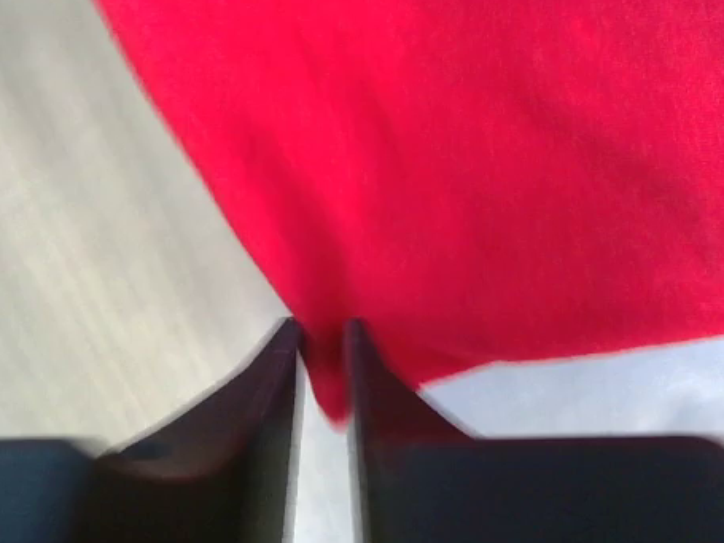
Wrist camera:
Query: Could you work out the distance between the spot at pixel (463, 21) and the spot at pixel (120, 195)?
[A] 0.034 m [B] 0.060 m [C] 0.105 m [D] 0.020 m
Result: C
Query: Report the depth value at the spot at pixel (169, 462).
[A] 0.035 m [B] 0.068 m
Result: B
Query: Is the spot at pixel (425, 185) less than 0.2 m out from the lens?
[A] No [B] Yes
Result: B
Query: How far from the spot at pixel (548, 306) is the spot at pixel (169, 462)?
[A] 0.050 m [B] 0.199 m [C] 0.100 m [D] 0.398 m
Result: C
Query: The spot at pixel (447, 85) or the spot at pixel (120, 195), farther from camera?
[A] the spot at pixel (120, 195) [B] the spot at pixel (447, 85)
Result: A
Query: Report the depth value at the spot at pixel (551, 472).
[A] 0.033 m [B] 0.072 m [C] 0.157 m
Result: A
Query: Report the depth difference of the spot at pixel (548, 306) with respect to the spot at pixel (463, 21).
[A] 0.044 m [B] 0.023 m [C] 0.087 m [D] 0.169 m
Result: B
